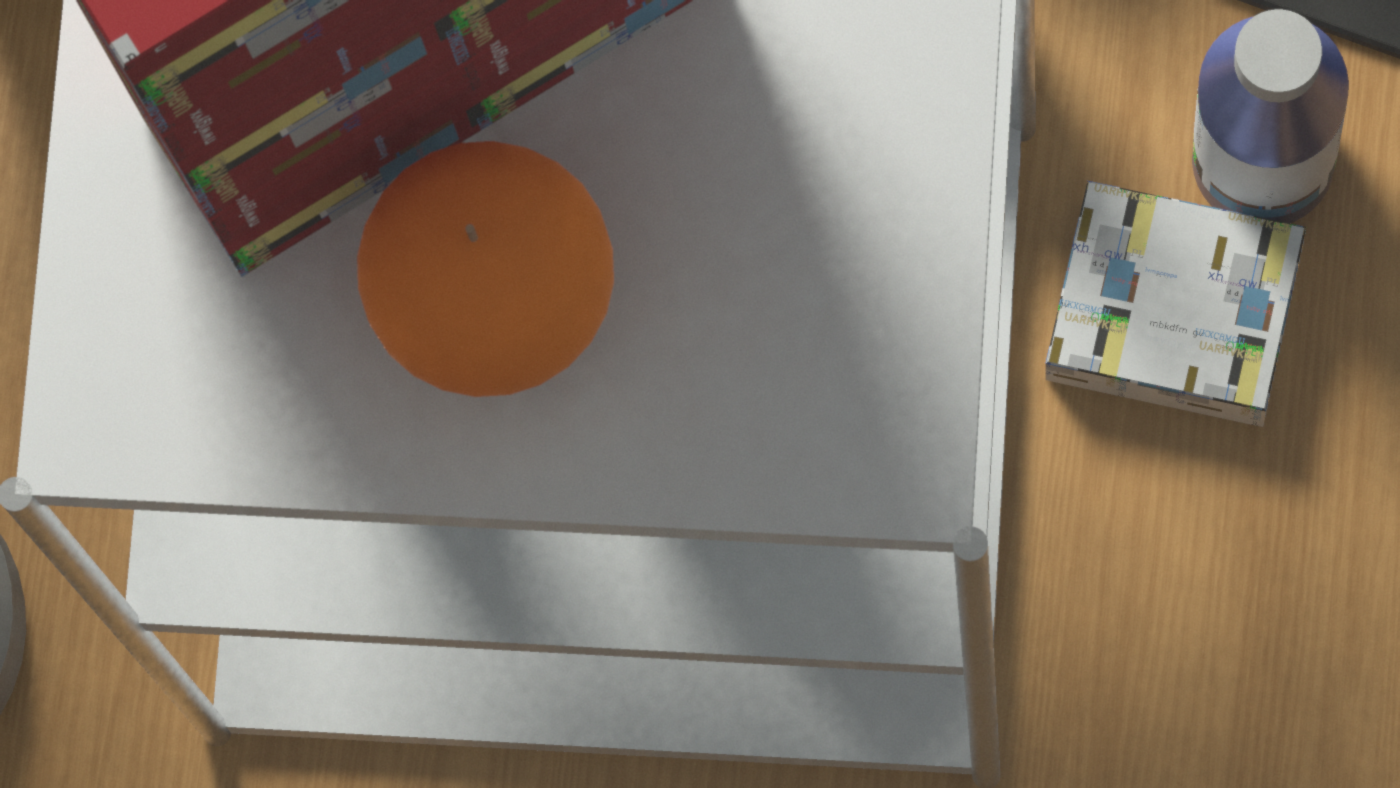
the bottle near (1269,117) range from camera	6.3 feet.
direct distance the box near (1175,303)–the bottle near (1269,117)	0.3 feet.
range the spot at (498,741) to the spot at (1025,516)	0.7 feet.
